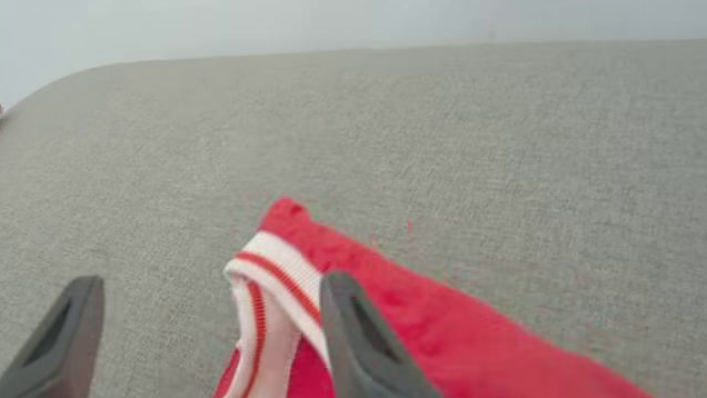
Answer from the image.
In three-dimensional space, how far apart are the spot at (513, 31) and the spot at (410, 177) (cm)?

~35.0 centimeters.

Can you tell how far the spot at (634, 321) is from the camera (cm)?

~18.9 centimeters.

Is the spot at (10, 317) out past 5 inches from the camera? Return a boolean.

True

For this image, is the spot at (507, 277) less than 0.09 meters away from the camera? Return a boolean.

False

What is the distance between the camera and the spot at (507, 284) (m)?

~0.211 meters.

